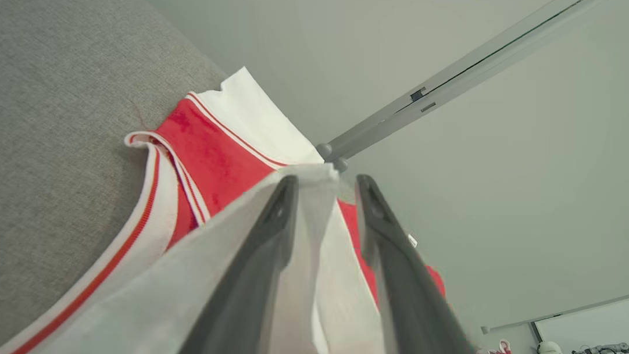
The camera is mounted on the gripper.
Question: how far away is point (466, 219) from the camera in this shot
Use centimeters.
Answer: 86.5 cm

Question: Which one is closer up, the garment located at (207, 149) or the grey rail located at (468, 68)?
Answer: the garment

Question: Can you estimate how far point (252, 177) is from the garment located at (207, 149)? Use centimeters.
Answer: 4.2 cm

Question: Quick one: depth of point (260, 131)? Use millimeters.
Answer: 289 mm

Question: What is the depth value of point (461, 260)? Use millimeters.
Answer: 1008 mm

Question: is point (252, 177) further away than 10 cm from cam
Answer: yes

